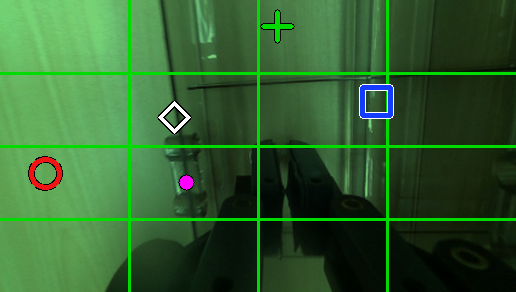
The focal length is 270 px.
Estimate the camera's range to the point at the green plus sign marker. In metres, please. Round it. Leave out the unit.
0.11
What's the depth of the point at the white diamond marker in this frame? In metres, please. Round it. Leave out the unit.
0.12
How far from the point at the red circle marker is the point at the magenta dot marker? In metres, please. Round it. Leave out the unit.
0.08
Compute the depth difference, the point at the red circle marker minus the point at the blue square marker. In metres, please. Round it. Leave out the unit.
0.02
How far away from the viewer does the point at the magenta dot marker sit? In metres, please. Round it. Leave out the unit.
0.11
